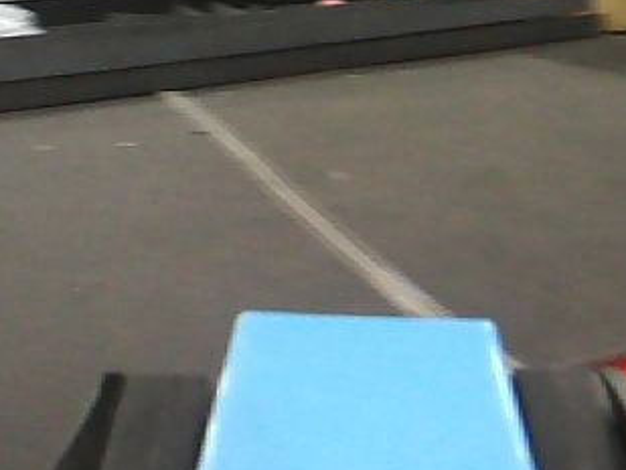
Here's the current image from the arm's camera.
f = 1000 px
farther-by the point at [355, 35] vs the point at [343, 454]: 1438 mm
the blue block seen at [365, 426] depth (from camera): 94 mm
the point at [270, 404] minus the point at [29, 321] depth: -683 mm
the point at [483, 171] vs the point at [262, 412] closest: The point at [262, 412]
